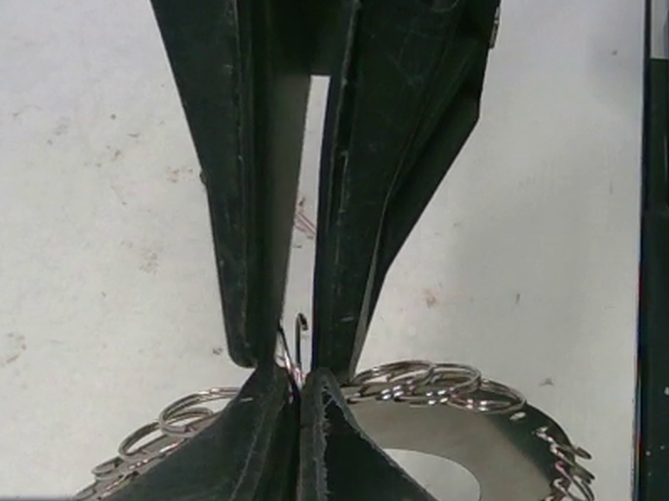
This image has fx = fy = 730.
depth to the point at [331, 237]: 13.8 cm
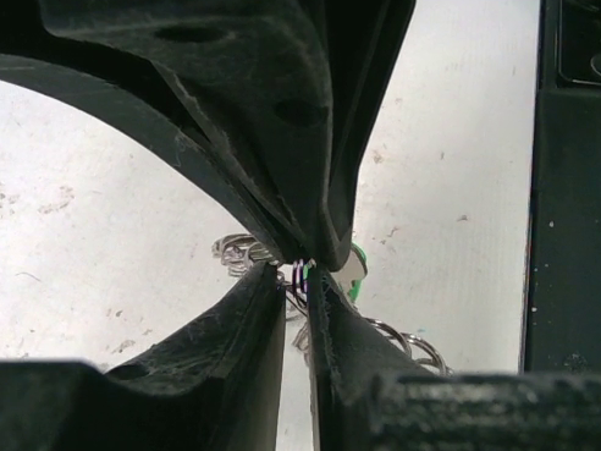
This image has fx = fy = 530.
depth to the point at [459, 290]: 29.7 cm
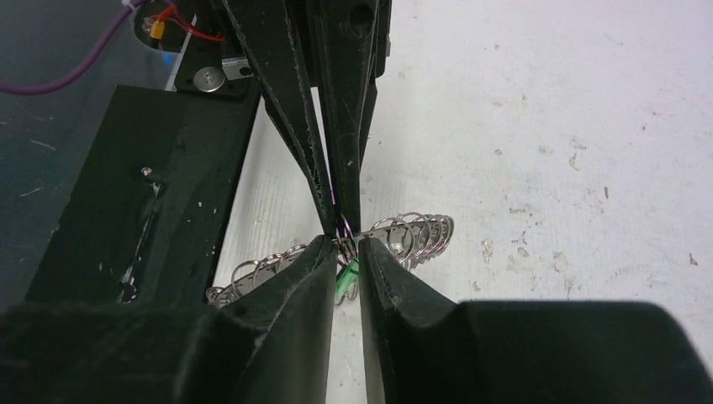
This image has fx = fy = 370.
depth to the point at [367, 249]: 12.7 cm
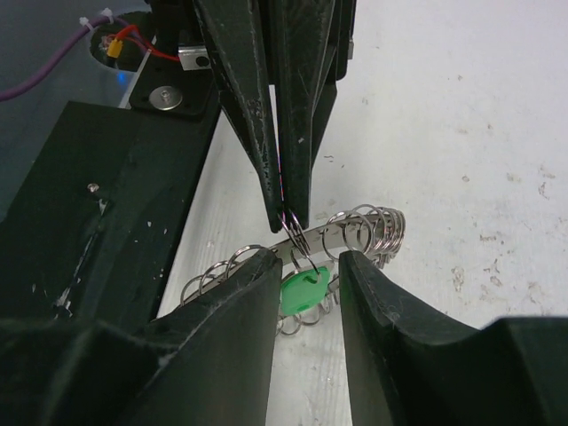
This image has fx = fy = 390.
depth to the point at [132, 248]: 30.8 cm
